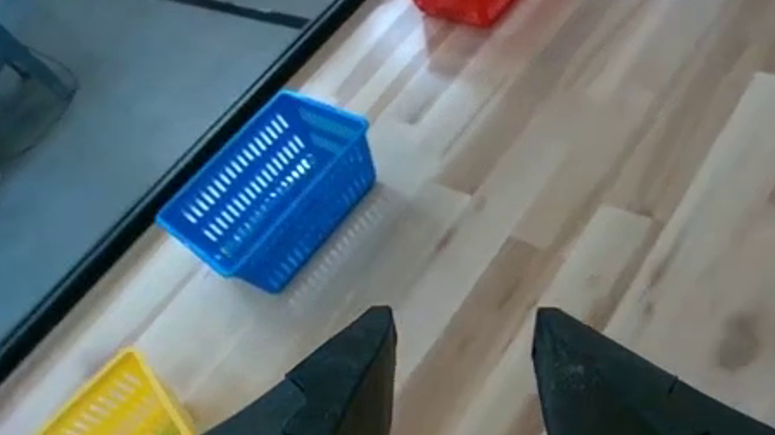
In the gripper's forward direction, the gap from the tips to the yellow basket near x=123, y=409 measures 0.21 meters.
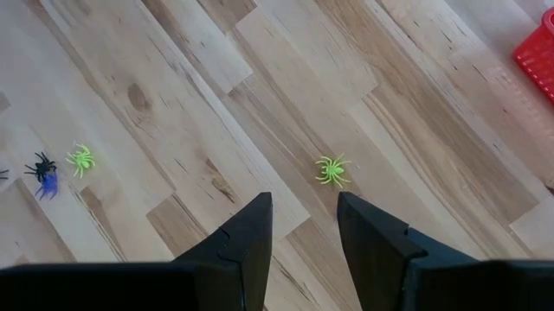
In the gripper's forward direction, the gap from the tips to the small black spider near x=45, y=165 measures 0.18 meters.
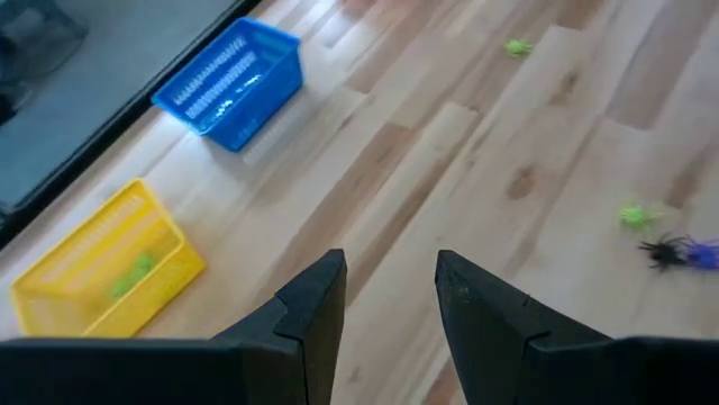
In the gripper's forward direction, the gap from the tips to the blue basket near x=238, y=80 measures 0.41 meters.
